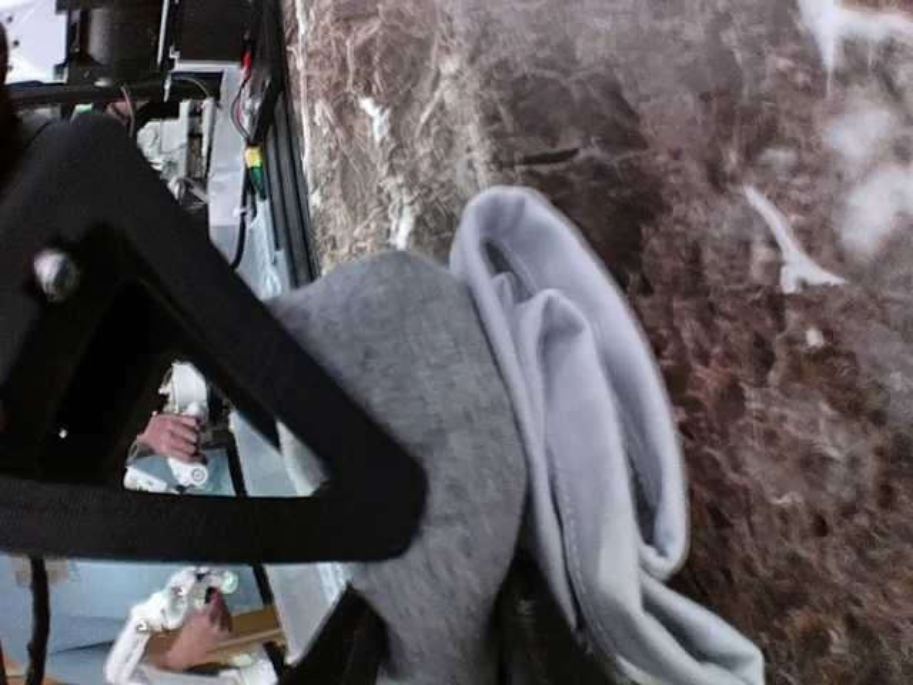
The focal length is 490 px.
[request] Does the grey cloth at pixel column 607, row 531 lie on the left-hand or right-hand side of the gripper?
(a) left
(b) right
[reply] (b) right
